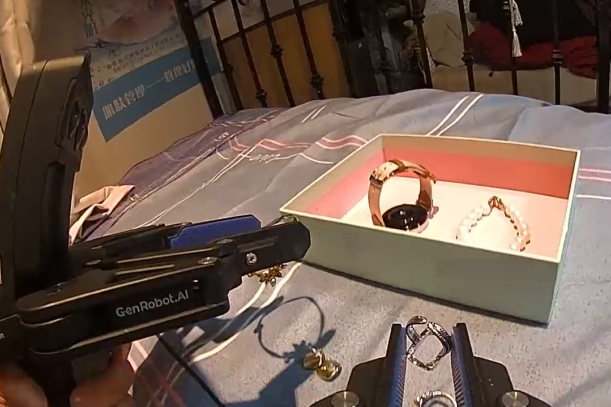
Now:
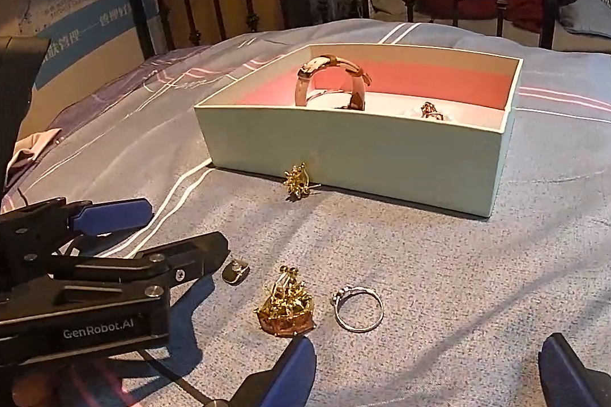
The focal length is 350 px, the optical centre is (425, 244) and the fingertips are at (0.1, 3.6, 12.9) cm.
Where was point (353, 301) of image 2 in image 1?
[433, 403]
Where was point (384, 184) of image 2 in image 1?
[456, 294]
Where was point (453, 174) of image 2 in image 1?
[517, 290]
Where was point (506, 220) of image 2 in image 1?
[562, 326]
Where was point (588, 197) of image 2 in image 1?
out of view
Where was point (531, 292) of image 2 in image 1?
[576, 397]
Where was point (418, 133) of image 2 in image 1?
[485, 260]
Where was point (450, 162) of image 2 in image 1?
[515, 281]
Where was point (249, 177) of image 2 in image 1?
[335, 276]
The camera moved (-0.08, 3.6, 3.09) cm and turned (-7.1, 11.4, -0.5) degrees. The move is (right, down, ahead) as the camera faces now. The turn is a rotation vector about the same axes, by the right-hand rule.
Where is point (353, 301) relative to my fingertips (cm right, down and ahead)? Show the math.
Same point in image 1: (433, 403)
Lens distortion: too large to triangulate
Depth ≈ 13.8 cm
Right of the camera = (x − centre x) × depth ÷ focal length = (353 − 425) × 13.8 ÷ 350 = -2.8 cm
Down from the camera = (y − centre y) × depth ÷ focal length = (301 − 244) × 13.8 ÷ 350 = 2.2 cm
From the fingertips = (right, down, depth) − fingertips = (-2.8, 2.2, 13.8) − (0.1, 3.6, 12.9) = (-2.9, -1.4, 0.9) cm
Would the fingertips close on that exact spot? maybe
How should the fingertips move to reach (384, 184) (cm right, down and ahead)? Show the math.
Same point in image 1: (456, 294)
Lens distortion: small
Corrected for the turn = (456, 294) rotated by (7.1, -11.4, 0.5) degrees = (386, 250)
Parallax in y = 250 − 184 = 66 px
Pixels from centre = 250 − 244 = 6 px
Depth = (focal length × move down − pixels from centre × move ahead) ÷ parallax = (350 × 3.6 − 6 × 3.09) ÷ 66 = (1260 − 18.54) ÷ 66 = 1241.46 ÷ 66 = 18.8 cm
Right of the camera = (x − centre x) × depth ÷ focal length = (384 − 425) × 18.8 ÷ 350 = -2.2 cm
Down from the camera = (y − centre y) × depth ÷ focal length = (184 − 244) × 18.8 ÷ 350 = -3.2 cm
From the fingertips = (right, down, depth) − fingertips = (-2.2, -3.2, 18.8) − (0.1, 3.6, 12.9) = (-2.3, -6.8, 5.9) cm
Would the fingertips close on that exact spot? no
